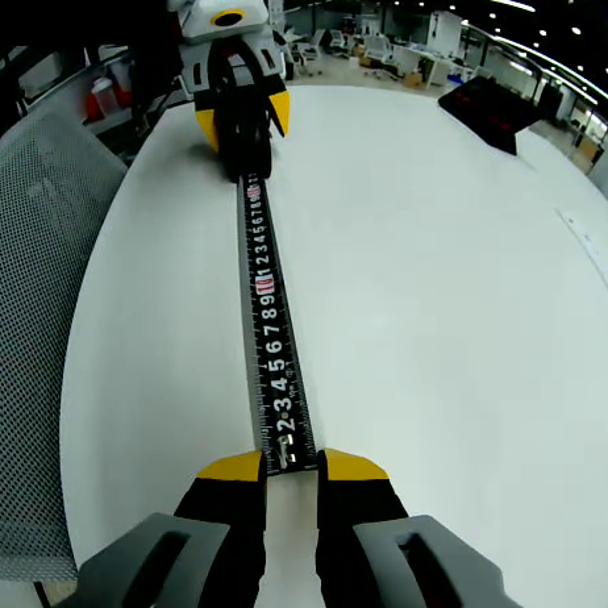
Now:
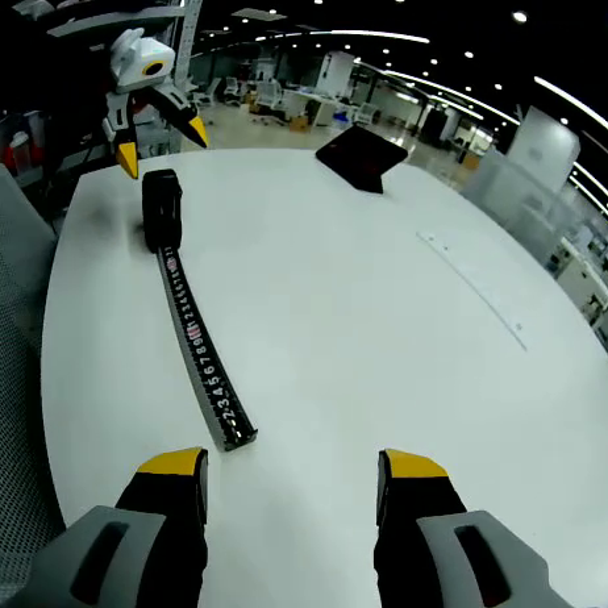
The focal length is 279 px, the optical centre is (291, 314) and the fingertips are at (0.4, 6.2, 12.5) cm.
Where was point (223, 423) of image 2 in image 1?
[273, 437]
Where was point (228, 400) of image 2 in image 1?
[291, 402]
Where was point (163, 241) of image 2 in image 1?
[247, 168]
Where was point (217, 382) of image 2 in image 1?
[282, 369]
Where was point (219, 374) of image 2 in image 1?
[287, 357]
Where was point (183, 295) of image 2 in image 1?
[261, 232]
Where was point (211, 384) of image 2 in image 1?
[271, 370]
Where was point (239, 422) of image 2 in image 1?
[297, 440]
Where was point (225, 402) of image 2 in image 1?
[286, 403]
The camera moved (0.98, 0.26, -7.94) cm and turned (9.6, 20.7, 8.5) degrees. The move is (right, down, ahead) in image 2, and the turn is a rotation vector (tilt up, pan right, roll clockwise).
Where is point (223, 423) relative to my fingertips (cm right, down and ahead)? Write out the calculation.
Same point in image 1: (273, 437)
Lens distortion: small
With the camera's turn undone = (273, 437) rotated by (-9.6, -20.7, -8.5) degrees = (184, 522)
Parallax in y = 522 − 423 = 99 px
Pixels from centre = 522 − 314 = 208 px
Depth = (focal length × move down − pixels from centre × move ahead) / parallax = (279 × 0.26 − 208 × (-7.94)) / 99 = (72.54 − (-1651.52)) / 99 = 1724.06 / 99 = 17.4 cm
Right of the camera ≈ -4.6 cm
Down from the camera ≈ 7.3 cm
From the fingertips = (right, down, depth) − fingertips = (-4.6, 7.3, 17.4) − (0.4, 6.2, 12.5) = (-5.0, 1.1, 4.9) cm
Between the fingers? no
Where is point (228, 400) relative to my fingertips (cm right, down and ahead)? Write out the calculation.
Same point in image 1: (291, 402)
Lens distortion: small
With the camera's turn undone = (291, 402) rotated by (-9.6, -20.7, -8.5) degrees = (201, 472)
Parallax in y = 472 − 400 = 72 px
Pixels from centre = 472 − 314 = 158 px
Depth = (focal length × move down − pixels from centre × move ahead) / parallax = (279 × 0.26 − 158 × (-7.94)) / 72 = (72.54 − (-1254.52)) / 72 = 1327.06 / 72 = 18.4 cm
Right of the camera ≈ -4.4 cm
Down from the camera ≈ 6.0 cm
From the fingertips = (right, down, depth) − fingertips = (-4.4, 6.0, 18.4) − (0.4, 6.2, 12.5) = (-4.8, -0.2, 5.9) cm
Between the fingers? no
